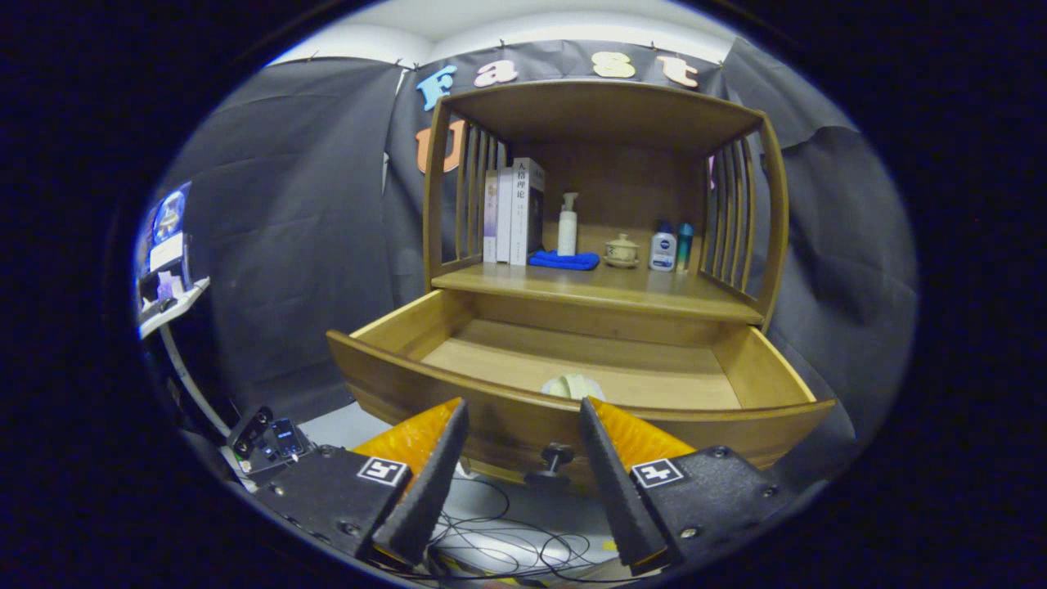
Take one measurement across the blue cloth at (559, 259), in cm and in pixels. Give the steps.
Real size: about 14.6 cm
Edges: (530, 258), (598, 262)
Size in pixels = sqrt((598 - 530)^2 + (262 - 258)^2) = 68 px
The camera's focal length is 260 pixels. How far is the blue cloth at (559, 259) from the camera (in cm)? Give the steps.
Distance from the camera = focal length * real size / size in pixels = 260 * 14.6 / 68 = 55.8 cm
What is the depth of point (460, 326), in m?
0.479
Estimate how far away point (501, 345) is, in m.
0.433
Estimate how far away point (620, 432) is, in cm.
10.3
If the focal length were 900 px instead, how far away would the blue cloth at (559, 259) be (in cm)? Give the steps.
Distance from the camera = focal length * real size / size in pixels = 900 * 14.6 / 68 = 193.2 cm
